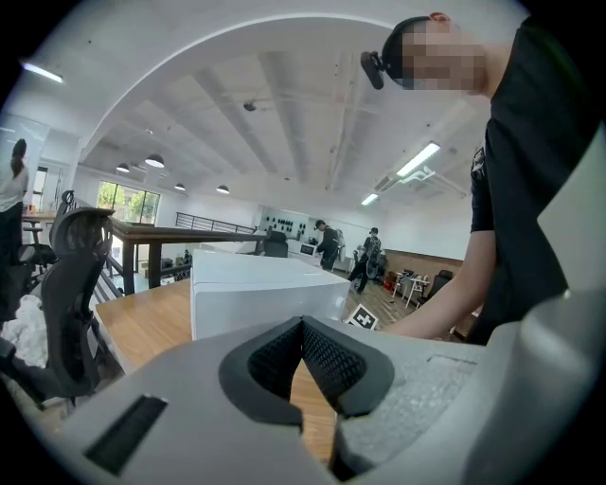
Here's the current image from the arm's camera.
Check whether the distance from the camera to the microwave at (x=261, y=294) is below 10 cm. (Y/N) N
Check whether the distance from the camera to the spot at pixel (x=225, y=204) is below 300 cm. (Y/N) N
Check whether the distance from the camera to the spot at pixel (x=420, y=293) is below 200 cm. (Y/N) N
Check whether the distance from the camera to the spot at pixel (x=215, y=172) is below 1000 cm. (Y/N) Y
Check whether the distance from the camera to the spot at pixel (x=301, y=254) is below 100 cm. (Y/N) N
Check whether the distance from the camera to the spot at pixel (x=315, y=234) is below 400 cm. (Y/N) N
